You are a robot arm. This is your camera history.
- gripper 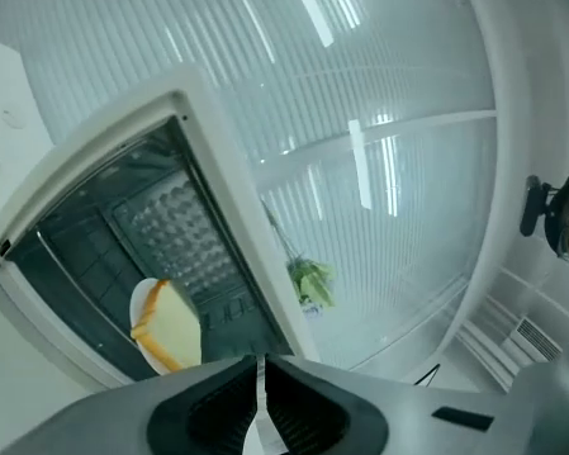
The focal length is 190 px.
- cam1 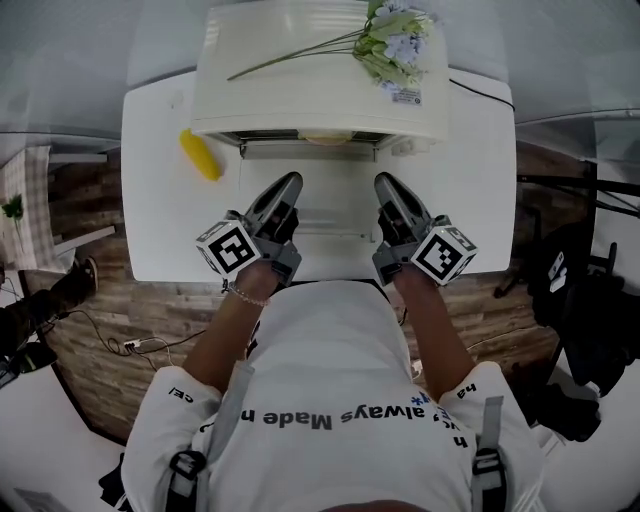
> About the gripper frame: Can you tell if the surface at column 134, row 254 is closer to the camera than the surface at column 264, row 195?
yes
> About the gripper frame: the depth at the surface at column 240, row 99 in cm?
It's about 34.5 cm away.
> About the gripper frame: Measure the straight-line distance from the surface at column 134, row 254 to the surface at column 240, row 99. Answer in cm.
That's roughly 37.2 cm.
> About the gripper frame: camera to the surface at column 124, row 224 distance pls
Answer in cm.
The camera is 29.1 cm from the surface at column 124, row 224.
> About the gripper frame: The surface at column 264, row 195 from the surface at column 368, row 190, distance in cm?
Just about 29.4 cm.
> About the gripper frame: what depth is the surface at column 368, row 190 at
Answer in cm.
It's 52.4 cm away.
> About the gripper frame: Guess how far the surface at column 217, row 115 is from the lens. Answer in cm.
Close to 10.6 cm.
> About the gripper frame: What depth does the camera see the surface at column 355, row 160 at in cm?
Estimated at 48.0 cm.
